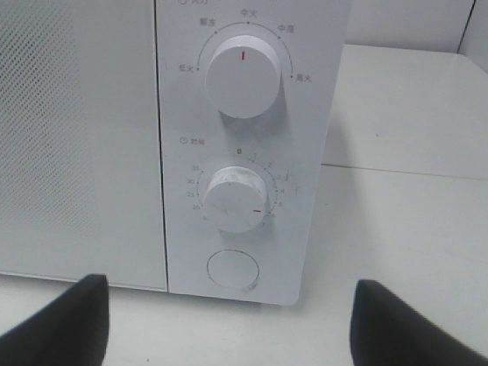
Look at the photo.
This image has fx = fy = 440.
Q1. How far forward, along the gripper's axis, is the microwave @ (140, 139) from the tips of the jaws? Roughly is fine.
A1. Still 6 in.

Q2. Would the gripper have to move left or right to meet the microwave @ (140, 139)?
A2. For the microwave @ (140, 139), it's left.

